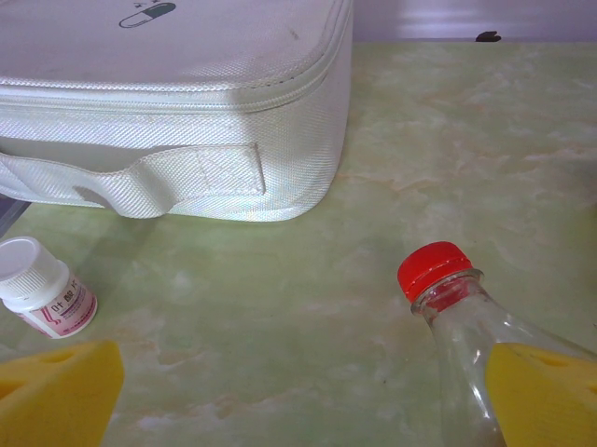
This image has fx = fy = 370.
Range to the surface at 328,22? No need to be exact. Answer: 20 centimeters
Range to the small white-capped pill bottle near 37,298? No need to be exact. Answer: 16 centimeters
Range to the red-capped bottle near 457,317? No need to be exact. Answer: 14 centimeters
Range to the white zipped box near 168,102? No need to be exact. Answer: 16 centimeters
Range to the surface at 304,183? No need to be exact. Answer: 21 centimeters
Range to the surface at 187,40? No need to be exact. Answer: 20 centimeters
